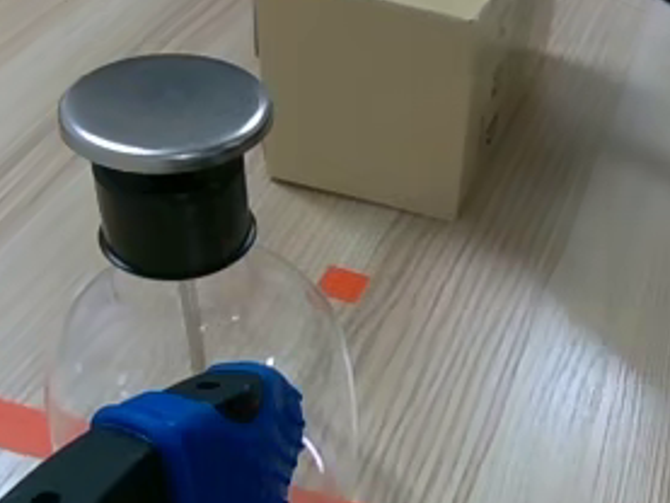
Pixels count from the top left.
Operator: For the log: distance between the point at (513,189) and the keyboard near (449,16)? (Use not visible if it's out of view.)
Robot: not visible
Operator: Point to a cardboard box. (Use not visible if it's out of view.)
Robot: (380,56)
